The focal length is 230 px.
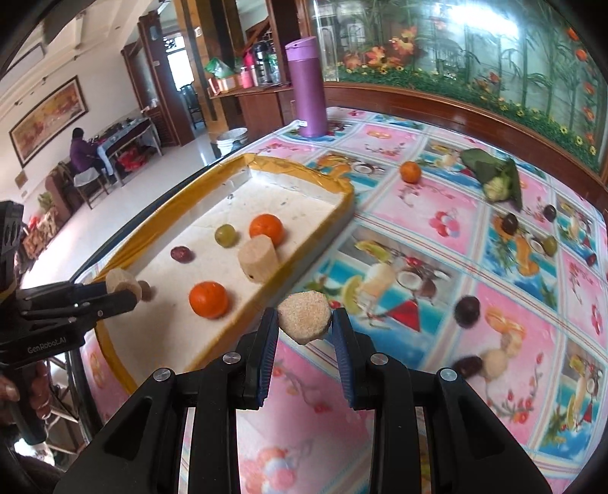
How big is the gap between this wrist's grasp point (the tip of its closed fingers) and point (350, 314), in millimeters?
69

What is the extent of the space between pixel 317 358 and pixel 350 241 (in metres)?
0.12

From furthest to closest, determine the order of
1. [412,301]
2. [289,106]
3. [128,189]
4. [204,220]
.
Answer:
[128,189]
[289,106]
[204,220]
[412,301]

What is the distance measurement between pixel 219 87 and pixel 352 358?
2128 millimetres

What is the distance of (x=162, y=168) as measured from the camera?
2594mm

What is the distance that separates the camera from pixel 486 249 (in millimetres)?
201

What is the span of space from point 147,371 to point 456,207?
1.296 feet

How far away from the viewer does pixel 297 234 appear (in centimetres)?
25.2

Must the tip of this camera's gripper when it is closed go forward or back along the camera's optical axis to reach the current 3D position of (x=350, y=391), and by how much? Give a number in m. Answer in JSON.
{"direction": "back", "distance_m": 0.062}

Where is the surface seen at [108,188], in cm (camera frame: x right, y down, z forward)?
(-305.9, -103.1, 262.4)

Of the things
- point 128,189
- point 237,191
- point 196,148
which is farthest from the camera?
point 196,148

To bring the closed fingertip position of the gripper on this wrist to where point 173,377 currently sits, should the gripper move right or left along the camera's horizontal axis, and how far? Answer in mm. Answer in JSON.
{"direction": "left", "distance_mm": 45}

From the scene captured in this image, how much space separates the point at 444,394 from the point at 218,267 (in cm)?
22.9

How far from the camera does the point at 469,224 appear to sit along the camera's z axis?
0.750ft

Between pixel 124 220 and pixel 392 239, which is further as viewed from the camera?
pixel 124 220

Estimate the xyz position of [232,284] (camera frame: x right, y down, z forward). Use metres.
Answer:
(-0.068, 0.030, 0.219)

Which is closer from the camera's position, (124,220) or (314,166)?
(314,166)

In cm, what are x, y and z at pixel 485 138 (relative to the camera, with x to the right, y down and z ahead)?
(86.3, -54.6, 74.7)

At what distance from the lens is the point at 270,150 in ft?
1.39

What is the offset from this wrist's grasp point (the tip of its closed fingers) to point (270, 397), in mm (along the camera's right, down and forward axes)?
(-25, 69, 18)

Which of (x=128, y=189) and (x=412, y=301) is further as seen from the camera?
(x=128, y=189)

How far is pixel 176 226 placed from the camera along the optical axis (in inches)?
10.81

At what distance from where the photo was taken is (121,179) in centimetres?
263.2

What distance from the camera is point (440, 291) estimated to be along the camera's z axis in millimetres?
182

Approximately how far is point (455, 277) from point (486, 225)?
0.11m

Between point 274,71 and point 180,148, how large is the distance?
2470mm

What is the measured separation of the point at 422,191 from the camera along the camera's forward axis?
279 mm
